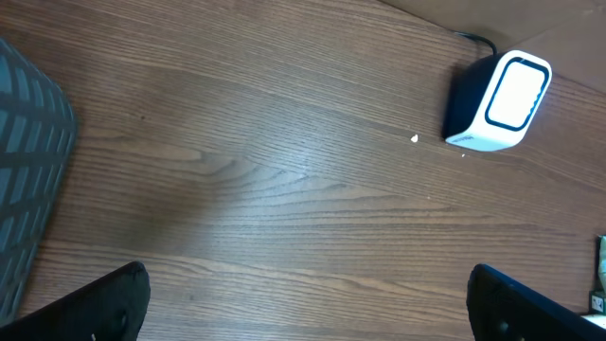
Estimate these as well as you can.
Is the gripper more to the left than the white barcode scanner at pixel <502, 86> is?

yes

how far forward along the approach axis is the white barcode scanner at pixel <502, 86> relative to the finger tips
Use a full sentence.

Along the tool axis, the white barcode scanner at pixel <502, 86> sits beyond the tool tip by 0.319 m.

